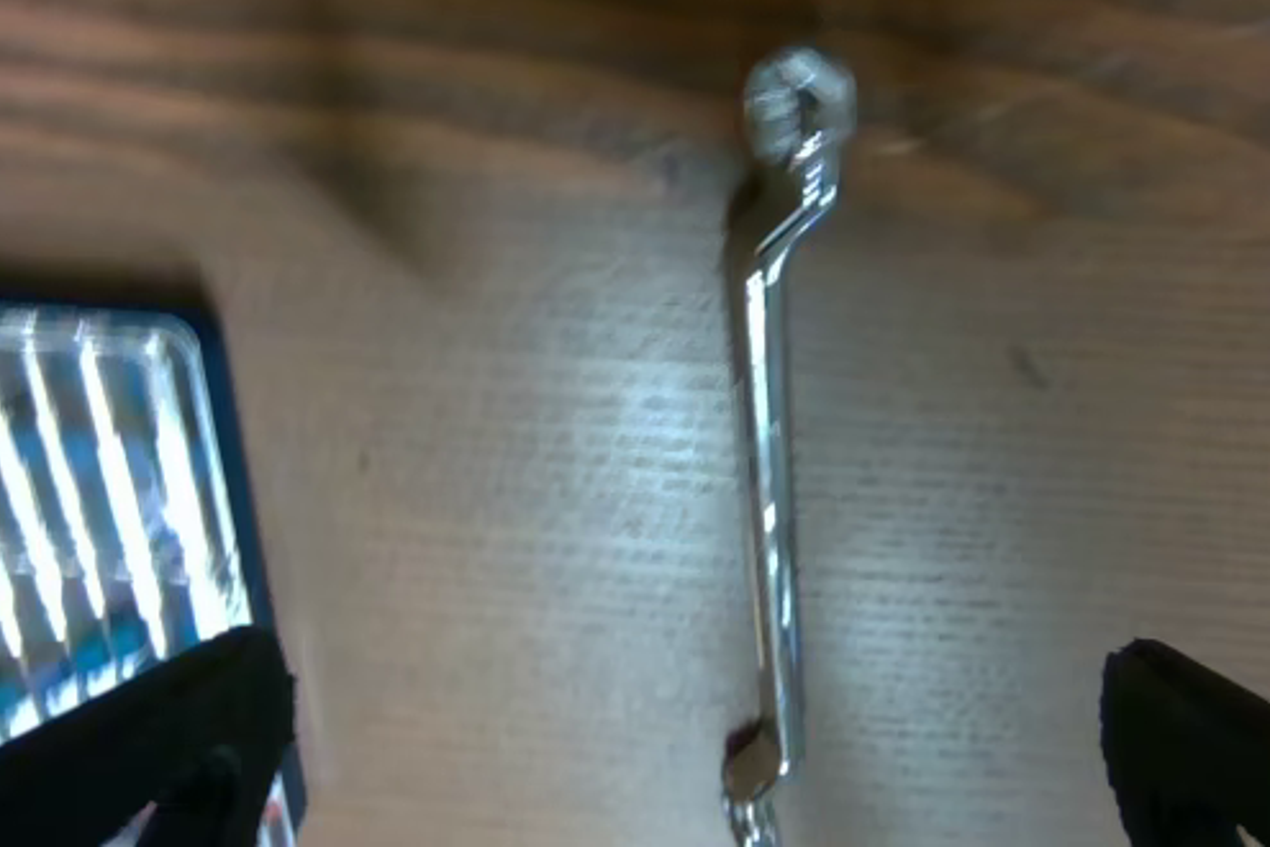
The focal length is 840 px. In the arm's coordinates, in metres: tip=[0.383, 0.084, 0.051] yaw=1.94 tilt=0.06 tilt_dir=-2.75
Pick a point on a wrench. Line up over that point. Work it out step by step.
Wrench: pixel (768, 437)
Going straight down, the gripper lands at: (696, 440)
Offset right in the image ≈ 0.013 m
Offset up in the image ≈ 0.001 m
Image right, in the arm's axes = (cos(yaw), sin(yaw)) = (cos(1.94), sin(1.94)) = (-0.361, 0.933)
Image up, in the arm's axes = (-sin(yaw), cos(yaw)) = (-0.933, -0.361)
Move = offset right × image right + offset up × image up = 0.013 × (-0.361, 0.933) + 0.001 × (-0.933, -0.361) = (-0.006, 0.012) m
Goal = tip + move = (0.383, 0.084) + (-0.006, 0.012) = (0.377, 0.096) m
Distance to move = √((-0.006)² + 0.012²) = 0.013 m
Already lined up (within 0.02 m)? 0.013 < 0.02, so yes
